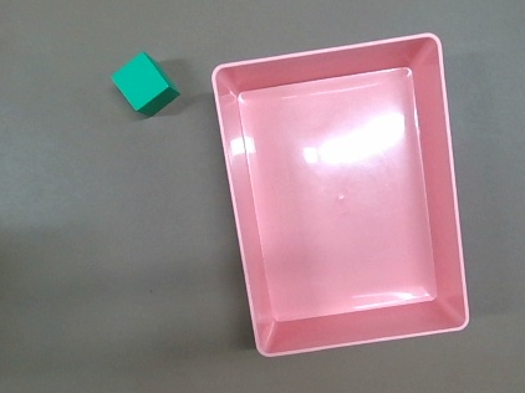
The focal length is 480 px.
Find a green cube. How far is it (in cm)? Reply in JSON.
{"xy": [142, 82], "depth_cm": 54.7}
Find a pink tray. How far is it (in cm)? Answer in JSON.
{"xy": [336, 133], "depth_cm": 59.9}
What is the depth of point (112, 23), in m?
0.584
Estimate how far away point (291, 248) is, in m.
0.622
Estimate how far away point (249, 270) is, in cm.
54.8
